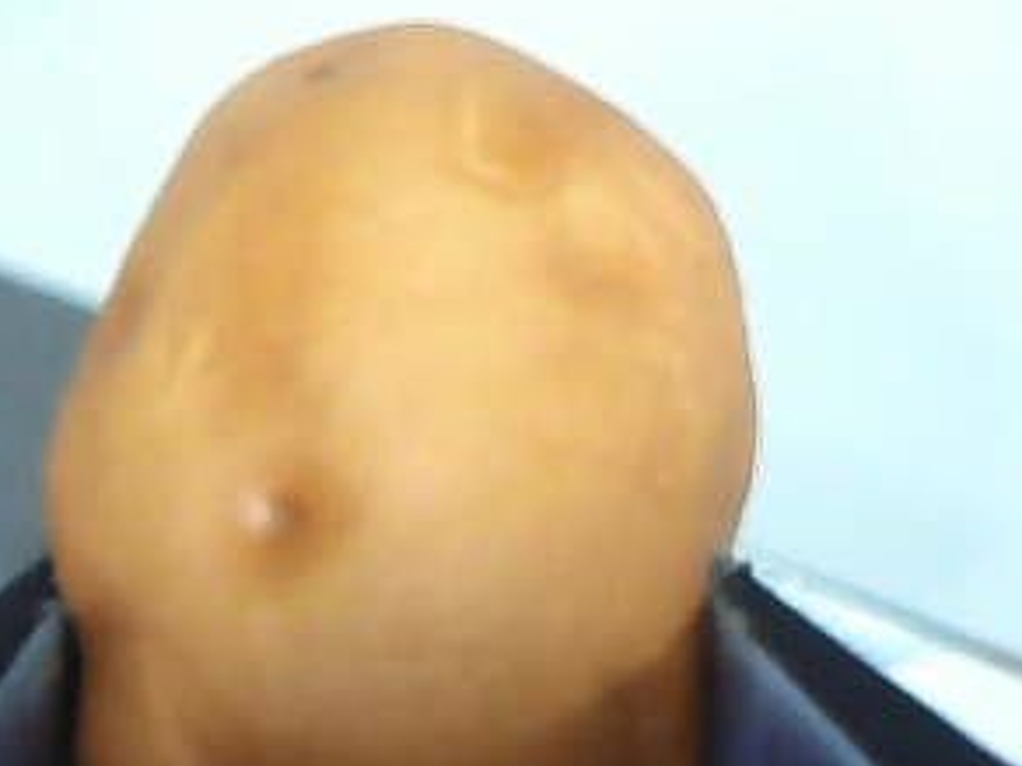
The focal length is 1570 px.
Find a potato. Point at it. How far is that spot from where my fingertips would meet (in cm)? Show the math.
Where the fingertips would meet: at (404, 596), depth ≈ 13.4 cm
Potato: at (397, 480), depth ≈ 10.3 cm
Ahead = object depth − fingertip depth = 10.3 − 13.4 = -3.1 cm
Right of the fingertips ≈ 0.0 cm
Down from the fingertips ≈ -1.4 cm
Distance = √(ahead² + right² + down²) = √((-3.1)² + 0.0² + (-1.4)²) = 3.4 cm
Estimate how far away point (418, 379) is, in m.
0.106
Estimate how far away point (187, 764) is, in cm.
10.7
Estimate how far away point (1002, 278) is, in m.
0.734
